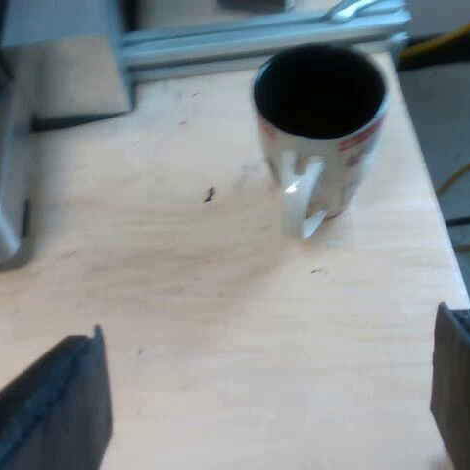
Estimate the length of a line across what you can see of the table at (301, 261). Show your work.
True size ≈ 30.0 cm
Edges: (31, 261), (455, 261)
Size in the image = 455 - 31 = 424 px
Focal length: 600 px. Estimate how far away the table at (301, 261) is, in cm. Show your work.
Distance = focal length * true size / size in the image = 600 * 30.0 / 424 = 42.5 cm
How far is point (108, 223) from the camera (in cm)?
45.2
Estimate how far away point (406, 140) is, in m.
0.47
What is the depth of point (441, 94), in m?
1.48
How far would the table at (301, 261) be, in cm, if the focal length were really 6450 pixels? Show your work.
Distance = focal length * true size / size in the image = 6450 * 30.0 / 424 = 456.4 cm
